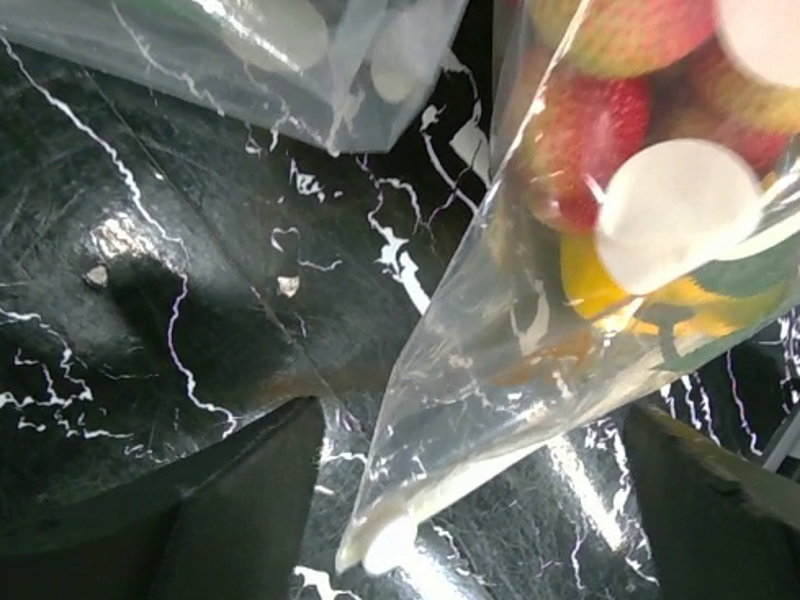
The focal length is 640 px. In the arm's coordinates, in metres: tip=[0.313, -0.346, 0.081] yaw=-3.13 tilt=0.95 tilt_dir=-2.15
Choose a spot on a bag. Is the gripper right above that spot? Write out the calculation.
Bag: pixel (313, 41)
Spot straight below the gripper: (342, 376)
Error right in the image ≈ -0.013 m
Error up in the image ≈ 0.096 m
Image right, in the arm's axes = (cos(yaw), sin(yaw)) = (cos(-3.13), sin(-3.13)) = (-1.000, -0.012)
Image up, in the arm's axes = (-sin(yaw), cos(yaw)) = (0.012, -1.000)
Move = error right × image right + error up × image up = -0.013 × (-1.000, -0.012) + 0.096 × (0.012, -1.000) = (0.014, -0.096) m
New position = tip + move = (0.313, -0.346) + (0.014, -0.096) = (0.327, -0.442) m
Length of the move = √(0.014² + (-0.096)²) = 0.097 m
Lined up (within 0.02 m)? 0.097 ≥ 0.02, so no
